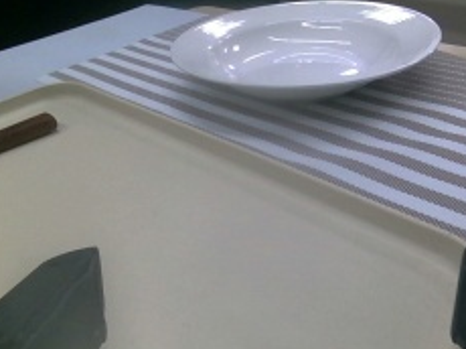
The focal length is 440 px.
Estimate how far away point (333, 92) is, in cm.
30.2
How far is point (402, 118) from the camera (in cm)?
30.4
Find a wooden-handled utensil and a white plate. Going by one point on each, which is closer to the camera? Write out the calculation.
Wooden-handled utensil: at (31, 128), depth ≈ 32.0 cm
White plate: at (306, 49), depth ≈ 40.4 cm
Depths: 32.0 < 40.4
Answer: wooden-handled utensil
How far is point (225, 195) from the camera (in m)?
0.247
